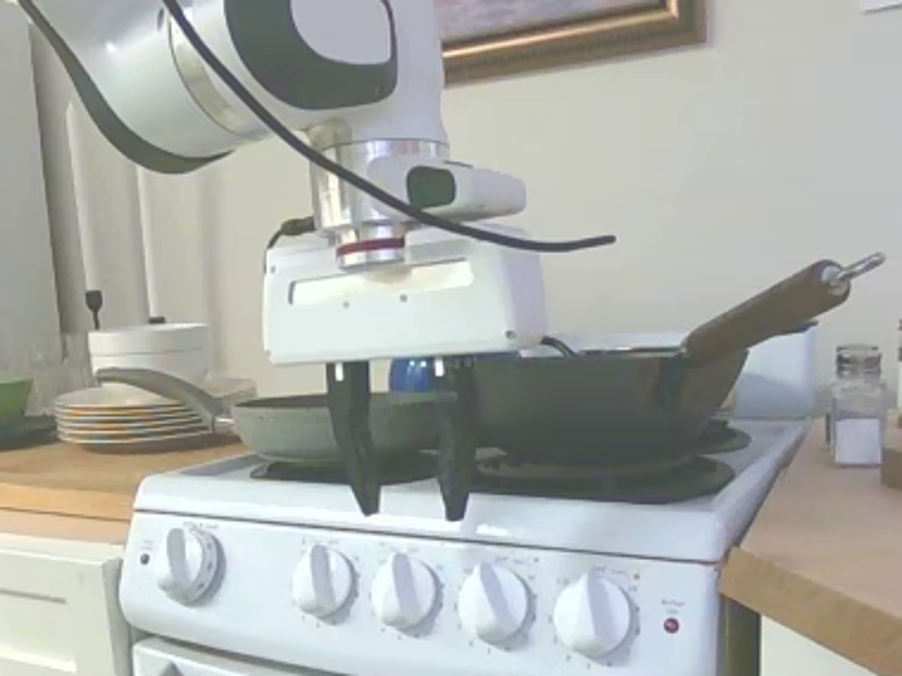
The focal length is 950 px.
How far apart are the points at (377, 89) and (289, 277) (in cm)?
14.8
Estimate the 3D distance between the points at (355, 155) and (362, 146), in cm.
0.7
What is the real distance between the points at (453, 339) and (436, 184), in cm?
8.7
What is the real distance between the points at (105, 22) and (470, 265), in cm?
24.2
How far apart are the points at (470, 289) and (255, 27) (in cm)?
17.5
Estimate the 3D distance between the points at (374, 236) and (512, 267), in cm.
9.1
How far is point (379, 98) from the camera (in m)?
0.522
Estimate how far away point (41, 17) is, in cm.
51.7
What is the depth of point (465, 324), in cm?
53.6
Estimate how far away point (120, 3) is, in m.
0.528
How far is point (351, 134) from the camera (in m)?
0.541
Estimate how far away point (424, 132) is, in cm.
55.0
